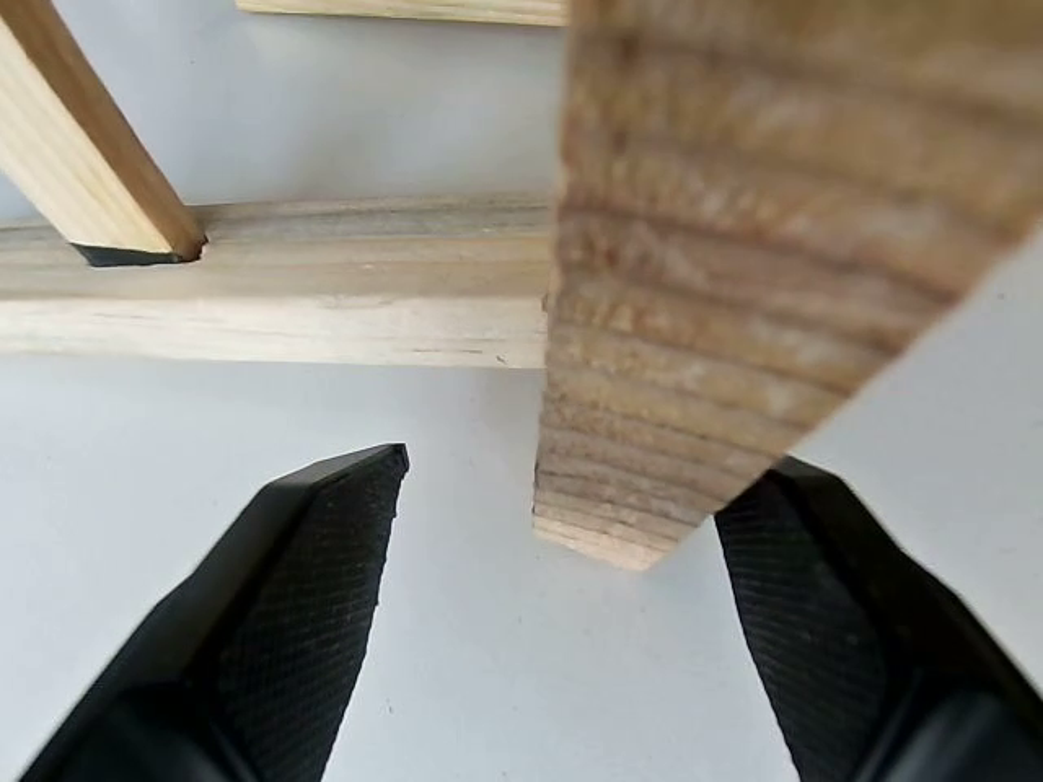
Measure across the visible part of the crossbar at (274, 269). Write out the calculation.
Real size ≈ 3.9 cm
Edge pixels: (274, 204), (274, 360)
Apparent size = 360 - 204 = 156 px
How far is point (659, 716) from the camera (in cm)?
10.2
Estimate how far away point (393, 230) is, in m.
0.110
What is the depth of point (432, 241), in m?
0.105
